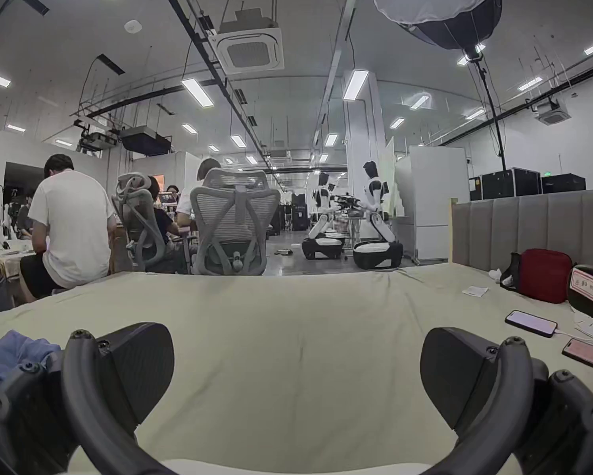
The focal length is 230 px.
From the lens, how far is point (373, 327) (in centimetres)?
55.3

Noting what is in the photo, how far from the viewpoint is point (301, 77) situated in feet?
16.994

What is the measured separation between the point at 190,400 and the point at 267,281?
29.51 inches

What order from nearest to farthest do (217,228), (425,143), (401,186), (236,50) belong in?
(217,228) → (236,50) → (401,186) → (425,143)

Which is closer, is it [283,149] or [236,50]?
[236,50]

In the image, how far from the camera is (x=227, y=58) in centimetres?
258.5

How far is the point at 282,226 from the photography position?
717.6 centimetres

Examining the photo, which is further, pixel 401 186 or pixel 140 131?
pixel 140 131

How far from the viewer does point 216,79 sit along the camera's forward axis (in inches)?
138.14

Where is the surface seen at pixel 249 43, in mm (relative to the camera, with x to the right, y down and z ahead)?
(-668, -2662, 2297)

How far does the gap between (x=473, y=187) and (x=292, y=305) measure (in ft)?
15.891

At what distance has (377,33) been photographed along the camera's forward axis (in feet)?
11.221

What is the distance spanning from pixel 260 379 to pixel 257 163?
310.57 inches

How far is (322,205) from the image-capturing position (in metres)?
3.858

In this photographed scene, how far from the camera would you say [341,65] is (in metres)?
4.679

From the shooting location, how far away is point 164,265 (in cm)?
155.8

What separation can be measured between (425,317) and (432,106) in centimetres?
781.3

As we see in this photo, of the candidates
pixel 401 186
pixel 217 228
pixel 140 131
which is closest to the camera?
pixel 217 228

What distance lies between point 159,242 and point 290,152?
6723mm

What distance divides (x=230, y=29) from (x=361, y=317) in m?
3.531

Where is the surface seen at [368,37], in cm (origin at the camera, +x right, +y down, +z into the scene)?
(165.5, -451.2, 360.0)

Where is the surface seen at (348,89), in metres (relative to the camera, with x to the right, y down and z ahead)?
(1.095, -3.074, 3.982)

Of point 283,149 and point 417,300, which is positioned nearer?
point 417,300
